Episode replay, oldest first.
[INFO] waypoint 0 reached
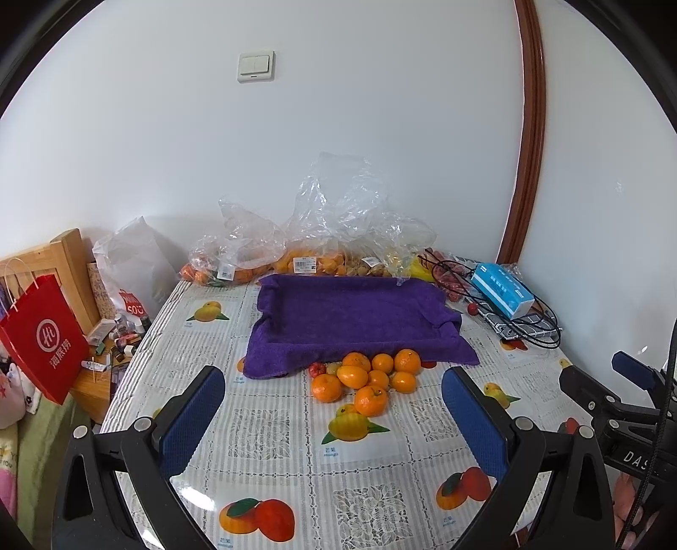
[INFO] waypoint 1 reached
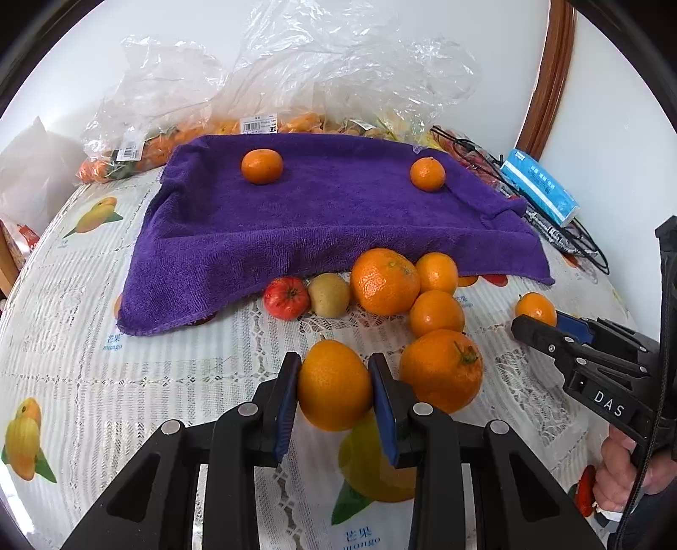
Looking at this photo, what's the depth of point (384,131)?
0.331 meters

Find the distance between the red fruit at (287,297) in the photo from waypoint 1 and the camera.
0.136 meters

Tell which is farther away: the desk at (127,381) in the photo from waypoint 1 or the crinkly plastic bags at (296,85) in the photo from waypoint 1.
The crinkly plastic bags

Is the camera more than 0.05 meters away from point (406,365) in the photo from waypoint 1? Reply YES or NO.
YES

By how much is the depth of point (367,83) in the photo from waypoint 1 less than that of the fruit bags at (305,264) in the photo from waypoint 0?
0.343 meters

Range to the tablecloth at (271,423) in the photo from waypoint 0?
0.298 meters

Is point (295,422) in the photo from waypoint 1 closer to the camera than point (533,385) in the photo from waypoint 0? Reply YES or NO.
YES

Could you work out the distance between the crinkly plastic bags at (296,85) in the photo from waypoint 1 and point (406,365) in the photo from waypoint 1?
0.345 meters

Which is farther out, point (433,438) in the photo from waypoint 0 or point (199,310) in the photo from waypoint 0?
Point (199,310) in the photo from waypoint 0

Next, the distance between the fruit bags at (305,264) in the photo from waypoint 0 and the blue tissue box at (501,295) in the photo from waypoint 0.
0.467 meters

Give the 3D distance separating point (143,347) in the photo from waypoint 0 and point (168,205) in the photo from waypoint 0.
0.419 meters

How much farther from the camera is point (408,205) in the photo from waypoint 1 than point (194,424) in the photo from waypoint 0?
0.173 meters

